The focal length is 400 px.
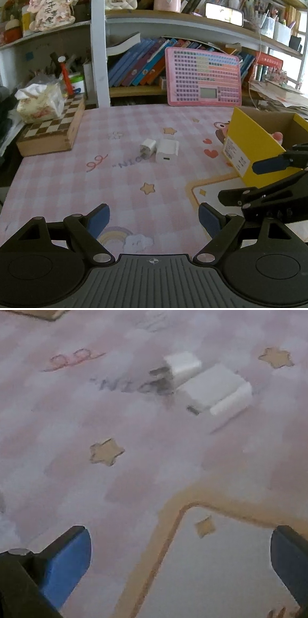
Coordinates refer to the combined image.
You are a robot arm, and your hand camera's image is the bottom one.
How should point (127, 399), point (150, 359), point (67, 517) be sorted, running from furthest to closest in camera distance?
1. point (150, 359)
2. point (127, 399)
3. point (67, 517)

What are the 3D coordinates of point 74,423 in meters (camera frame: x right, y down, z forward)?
(-0.067, -0.034, 0.329)

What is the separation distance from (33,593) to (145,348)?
347mm

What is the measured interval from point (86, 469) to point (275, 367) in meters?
0.211

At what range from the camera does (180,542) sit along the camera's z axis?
0.850 ft

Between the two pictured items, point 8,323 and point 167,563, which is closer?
point 167,563

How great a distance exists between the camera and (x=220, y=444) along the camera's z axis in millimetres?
311

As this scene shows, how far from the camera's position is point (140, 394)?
34.9 cm

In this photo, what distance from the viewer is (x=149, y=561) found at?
251 millimetres

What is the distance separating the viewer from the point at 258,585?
0.779ft

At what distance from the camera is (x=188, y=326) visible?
16.40 inches

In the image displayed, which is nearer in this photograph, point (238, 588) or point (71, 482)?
point (238, 588)

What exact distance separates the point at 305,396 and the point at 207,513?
15.8 cm

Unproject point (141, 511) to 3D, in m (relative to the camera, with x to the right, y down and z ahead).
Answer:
(-0.009, 0.033, 0.275)

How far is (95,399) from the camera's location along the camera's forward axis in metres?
0.346

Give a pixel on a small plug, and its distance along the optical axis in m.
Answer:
(180, 366), 0.332 m

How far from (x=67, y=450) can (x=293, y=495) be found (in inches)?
6.92

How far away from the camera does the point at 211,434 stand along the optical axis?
12.51 inches

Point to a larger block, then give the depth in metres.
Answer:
[216,395], 0.308 metres
